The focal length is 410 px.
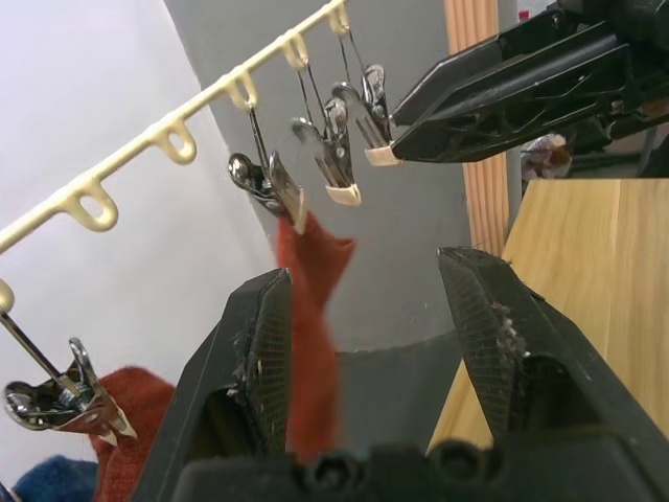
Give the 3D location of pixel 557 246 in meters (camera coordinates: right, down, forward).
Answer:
(0.212, -0.003, 0.400)

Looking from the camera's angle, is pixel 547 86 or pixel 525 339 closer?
pixel 525 339

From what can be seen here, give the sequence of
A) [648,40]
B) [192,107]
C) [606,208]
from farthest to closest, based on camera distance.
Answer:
1. [606,208]
2. [192,107]
3. [648,40]

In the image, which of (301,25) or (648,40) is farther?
(301,25)

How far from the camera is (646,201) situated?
0.421m

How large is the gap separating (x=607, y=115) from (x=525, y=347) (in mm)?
101

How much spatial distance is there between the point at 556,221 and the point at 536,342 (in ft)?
1.371

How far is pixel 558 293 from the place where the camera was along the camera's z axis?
35.4cm

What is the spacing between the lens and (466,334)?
0.088 m

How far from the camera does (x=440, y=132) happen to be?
0.134m

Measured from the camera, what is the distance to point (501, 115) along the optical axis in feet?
0.410

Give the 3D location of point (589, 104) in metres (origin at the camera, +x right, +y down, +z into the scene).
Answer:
(0.074, -0.043, 0.122)

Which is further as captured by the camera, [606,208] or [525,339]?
[606,208]

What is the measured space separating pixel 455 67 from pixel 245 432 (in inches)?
6.31

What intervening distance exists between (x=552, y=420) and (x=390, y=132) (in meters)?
0.143

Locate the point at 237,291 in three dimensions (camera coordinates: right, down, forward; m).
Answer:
(-0.021, 0.009, 0.085)

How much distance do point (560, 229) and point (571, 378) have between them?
0.406 m

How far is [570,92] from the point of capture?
11.9cm

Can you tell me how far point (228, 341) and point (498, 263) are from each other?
5.6cm

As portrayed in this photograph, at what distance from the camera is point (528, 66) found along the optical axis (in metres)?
0.121

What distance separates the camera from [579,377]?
6.2 cm

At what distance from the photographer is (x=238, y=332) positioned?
74mm

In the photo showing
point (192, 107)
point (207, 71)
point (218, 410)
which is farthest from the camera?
point (207, 71)
